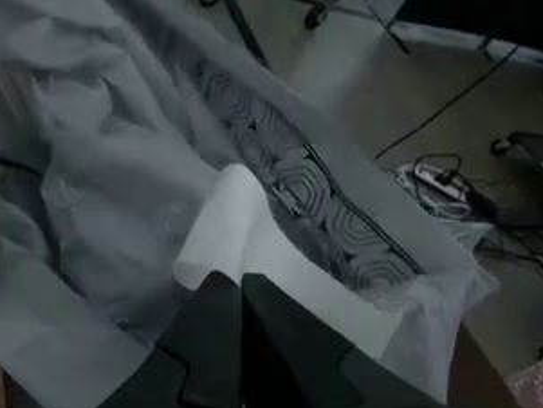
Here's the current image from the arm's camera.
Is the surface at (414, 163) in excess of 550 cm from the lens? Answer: no
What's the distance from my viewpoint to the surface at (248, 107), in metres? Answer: Depth: 0.191 m.
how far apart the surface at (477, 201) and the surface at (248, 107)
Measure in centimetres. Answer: 233.1 cm
